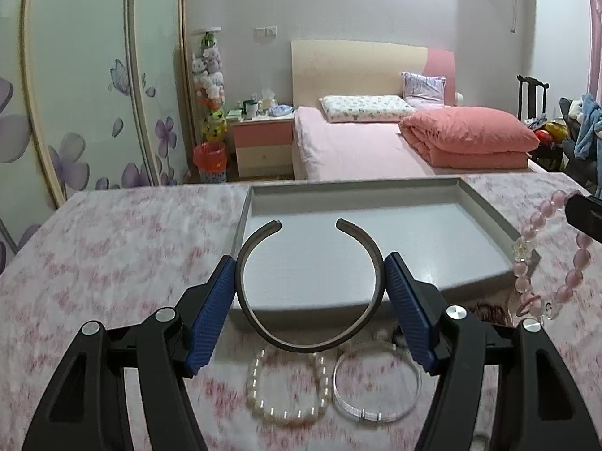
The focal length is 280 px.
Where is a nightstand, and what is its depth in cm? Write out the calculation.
Position in the image: (263, 139)
Endpoints: (261, 115), (264, 176)
Apparent span = √((264 − 261)² + (176 − 115)²) = 61 px
True span ≈ 46.6 cm
Depth = focal length × true span / apparent span = 280 × 46.6 / 61 = 213.9 cm
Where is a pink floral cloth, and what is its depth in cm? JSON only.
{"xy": [116, 256], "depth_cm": 28.4}
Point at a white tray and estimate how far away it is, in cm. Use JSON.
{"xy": [310, 276], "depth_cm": 27.2}
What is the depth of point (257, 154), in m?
2.046
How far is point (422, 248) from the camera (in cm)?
30.5
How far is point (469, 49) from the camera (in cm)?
210.0
